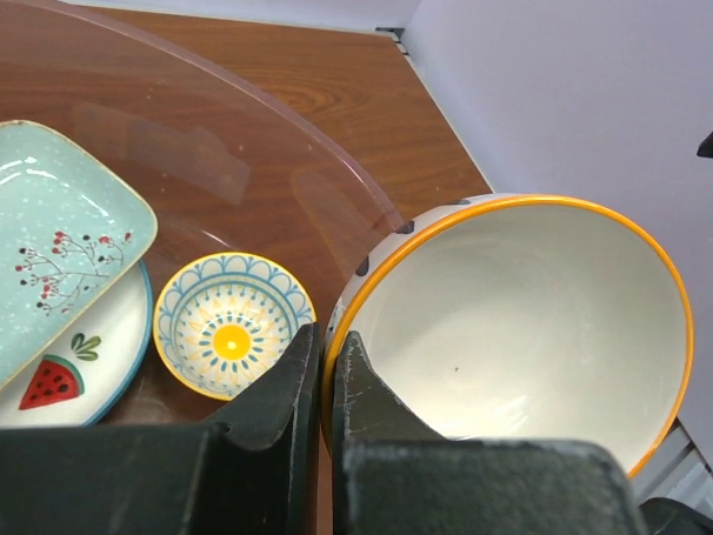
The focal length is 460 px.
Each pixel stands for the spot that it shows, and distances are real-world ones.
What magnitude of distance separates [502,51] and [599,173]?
0.240 metres

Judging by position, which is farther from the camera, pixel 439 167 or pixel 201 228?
pixel 439 167

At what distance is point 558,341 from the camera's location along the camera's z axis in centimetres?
16.7

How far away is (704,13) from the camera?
48.9 centimetres

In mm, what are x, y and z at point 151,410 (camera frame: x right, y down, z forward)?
(-156, 109, 346)

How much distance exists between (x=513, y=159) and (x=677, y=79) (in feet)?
0.762

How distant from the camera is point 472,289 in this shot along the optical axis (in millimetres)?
164

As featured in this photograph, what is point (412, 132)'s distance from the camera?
666mm

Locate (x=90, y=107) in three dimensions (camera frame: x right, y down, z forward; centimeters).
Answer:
(-20.4, -12.3, 34.8)

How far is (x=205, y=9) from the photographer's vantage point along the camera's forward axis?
61.0cm

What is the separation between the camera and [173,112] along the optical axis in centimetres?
35.1

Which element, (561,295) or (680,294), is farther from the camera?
(561,295)

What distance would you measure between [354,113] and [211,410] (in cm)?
43.7

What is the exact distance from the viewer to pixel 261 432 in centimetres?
7.3

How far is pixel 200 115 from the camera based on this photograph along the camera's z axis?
351 millimetres

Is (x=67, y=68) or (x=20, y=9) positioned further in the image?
(x=67, y=68)

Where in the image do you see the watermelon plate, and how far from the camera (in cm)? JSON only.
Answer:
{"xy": [85, 365], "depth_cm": 30.3}

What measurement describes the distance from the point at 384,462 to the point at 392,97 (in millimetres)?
712
